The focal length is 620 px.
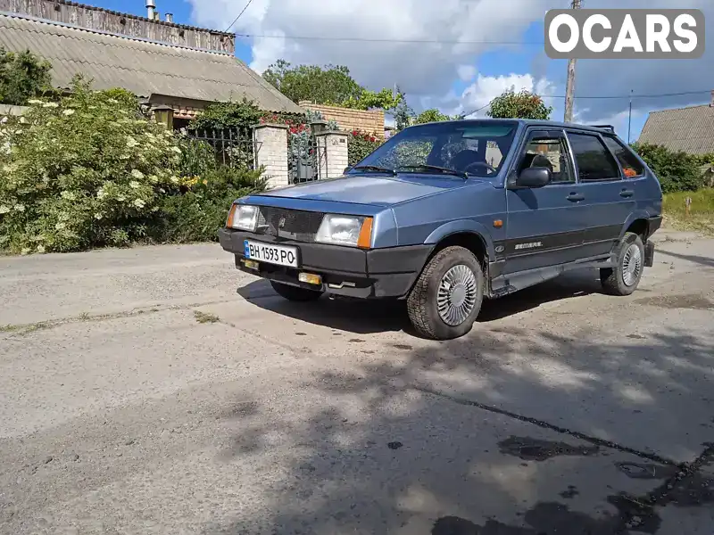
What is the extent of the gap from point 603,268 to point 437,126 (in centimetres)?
234

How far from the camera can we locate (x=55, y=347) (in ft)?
14.3

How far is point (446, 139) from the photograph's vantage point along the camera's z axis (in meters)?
5.45

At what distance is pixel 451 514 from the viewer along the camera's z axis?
234 cm

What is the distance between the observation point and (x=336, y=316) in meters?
5.38

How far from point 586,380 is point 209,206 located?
23.4ft

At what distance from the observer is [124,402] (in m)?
3.40

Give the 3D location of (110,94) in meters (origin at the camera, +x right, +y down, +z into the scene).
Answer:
(-4.02, -2.81, 10.05)

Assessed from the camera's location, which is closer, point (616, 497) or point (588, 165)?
point (616, 497)

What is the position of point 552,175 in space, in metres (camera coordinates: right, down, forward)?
(1.74, -0.82, 5.48)

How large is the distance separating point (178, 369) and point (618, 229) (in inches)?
178

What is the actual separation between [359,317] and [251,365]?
1.53 metres

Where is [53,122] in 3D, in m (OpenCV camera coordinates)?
(-3.95, -1.89, 8.05)

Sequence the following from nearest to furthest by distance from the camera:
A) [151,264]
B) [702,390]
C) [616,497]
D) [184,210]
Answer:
1. [616,497]
2. [702,390]
3. [151,264]
4. [184,210]

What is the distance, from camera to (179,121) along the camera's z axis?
16922mm

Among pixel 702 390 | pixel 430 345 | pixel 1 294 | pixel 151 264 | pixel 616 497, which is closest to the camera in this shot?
pixel 616 497

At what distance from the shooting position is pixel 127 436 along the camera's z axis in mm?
2977

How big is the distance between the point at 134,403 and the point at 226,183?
23.5ft

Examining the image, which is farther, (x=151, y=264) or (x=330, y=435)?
(x=151, y=264)

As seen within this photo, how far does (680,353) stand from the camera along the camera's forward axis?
14.6ft

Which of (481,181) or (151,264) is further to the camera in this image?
(151,264)

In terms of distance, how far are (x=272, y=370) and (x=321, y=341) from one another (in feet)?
2.32

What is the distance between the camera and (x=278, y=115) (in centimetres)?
1741
